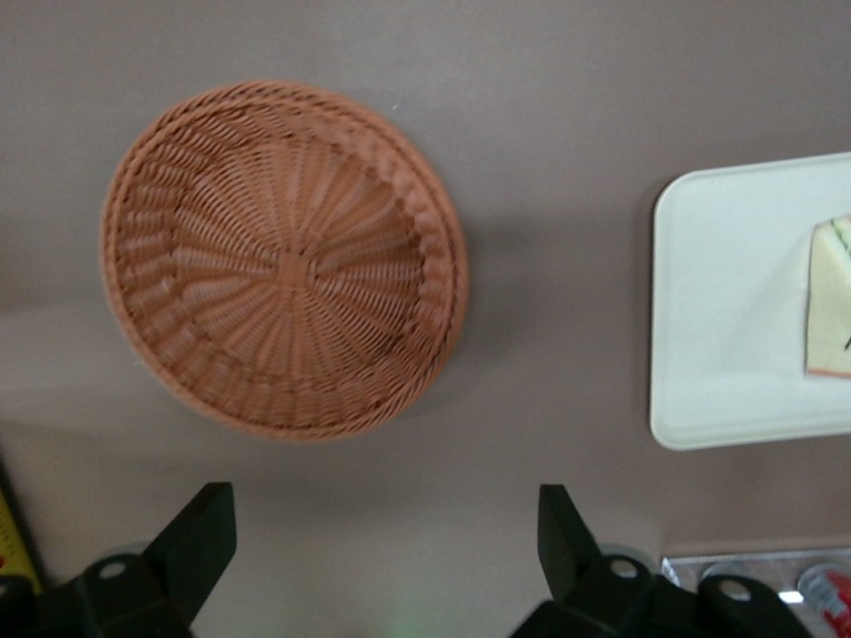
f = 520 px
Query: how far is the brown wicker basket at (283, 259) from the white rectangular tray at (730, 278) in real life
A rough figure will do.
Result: 40 centimetres
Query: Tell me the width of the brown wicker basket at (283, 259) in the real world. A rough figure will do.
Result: 29 centimetres
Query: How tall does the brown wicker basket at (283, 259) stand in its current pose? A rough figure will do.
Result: 6 centimetres
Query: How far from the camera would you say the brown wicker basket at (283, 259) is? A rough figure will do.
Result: 45 centimetres
